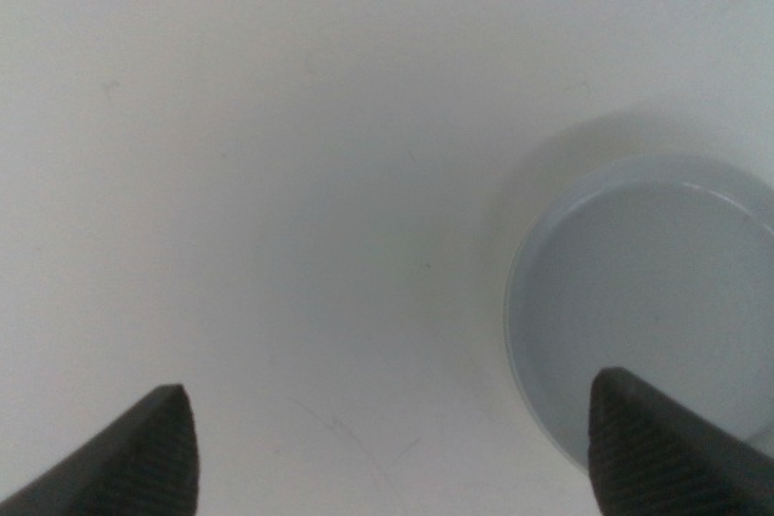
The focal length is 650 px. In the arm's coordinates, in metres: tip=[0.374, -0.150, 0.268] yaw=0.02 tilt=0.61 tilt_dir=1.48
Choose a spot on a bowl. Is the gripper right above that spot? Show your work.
Bowl: at (672, 308)
Spot straight below the gripper: (365, 414)
Offset right in the image ≈ 0.172 m
Offset up in the image ≈ 0.050 m
Image right, in the arm's axes = (cos(yaw), sin(yaw)) = (cos(0.02), sin(0.02)) = (1.000, 0.020)
Image up, in the arm's axes = (-sin(yaw), cos(yaw)) = (-0.020, 1.000)
Move = offset right * image right + offset up * image up = 0.172 * (1.000, 0.020) + 0.050 * (-0.020, 1.000) = (0.171, 0.053) m
Target = tip + move = (0.374, -0.150) + (0.171, 0.053) = (0.545, -0.097) m
Distance to move = sqrt(0.171^2 + 0.053^2) = 0.179 m
Lined up (within 0.02 m)? 0.179 >= 0.02, so no
